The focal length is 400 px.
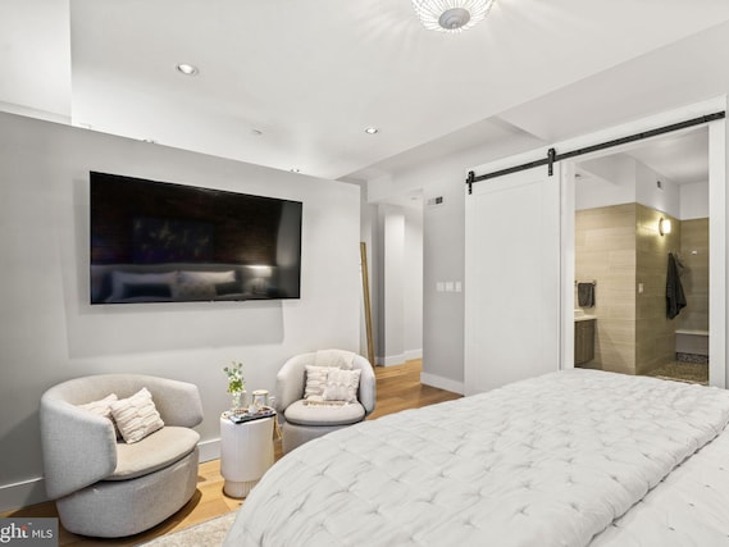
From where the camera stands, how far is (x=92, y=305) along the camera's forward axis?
8.91 ft

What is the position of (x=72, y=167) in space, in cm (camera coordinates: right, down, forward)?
(-191, -70, 268)

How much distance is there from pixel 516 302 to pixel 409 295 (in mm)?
2839

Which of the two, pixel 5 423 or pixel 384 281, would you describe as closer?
pixel 5 423

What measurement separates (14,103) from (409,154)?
150 inches

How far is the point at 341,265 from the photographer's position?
4.04 m

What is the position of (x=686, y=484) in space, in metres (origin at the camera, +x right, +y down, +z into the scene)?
(1.03, 0.68, 1.24)

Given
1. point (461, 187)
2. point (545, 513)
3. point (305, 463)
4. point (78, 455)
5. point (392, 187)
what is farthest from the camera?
point (392, 187)

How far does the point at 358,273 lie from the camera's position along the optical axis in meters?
4.11

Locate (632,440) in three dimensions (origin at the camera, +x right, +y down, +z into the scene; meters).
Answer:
(1.03, 0.64, 1.49)

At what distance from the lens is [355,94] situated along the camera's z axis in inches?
112

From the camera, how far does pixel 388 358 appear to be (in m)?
6.26

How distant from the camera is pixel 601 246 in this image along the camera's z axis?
5.21m

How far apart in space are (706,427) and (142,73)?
361 centimetres

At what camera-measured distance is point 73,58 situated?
246 cm

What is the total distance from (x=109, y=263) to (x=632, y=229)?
552 cm

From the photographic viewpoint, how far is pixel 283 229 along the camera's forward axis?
355 cm

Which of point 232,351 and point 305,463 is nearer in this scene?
point 305,463

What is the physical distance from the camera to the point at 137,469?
2.12 meters

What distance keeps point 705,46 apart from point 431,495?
294cm

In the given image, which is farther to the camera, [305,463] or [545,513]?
[305,463]

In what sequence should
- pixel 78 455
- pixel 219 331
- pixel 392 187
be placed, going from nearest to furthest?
pixel 78 455 → pixel 219 331 → pixel 392 187

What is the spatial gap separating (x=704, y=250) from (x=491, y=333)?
437 cm
